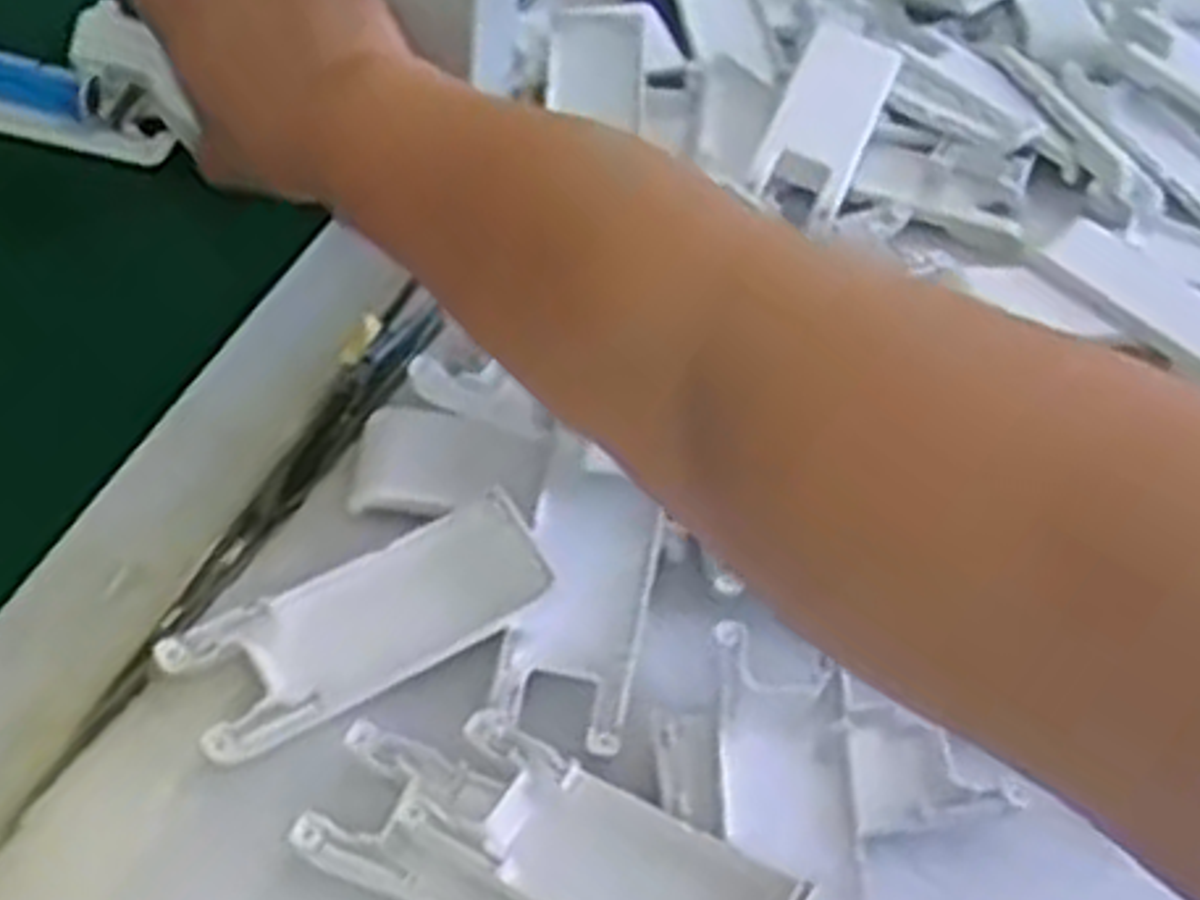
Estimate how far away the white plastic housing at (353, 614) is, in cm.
43.9
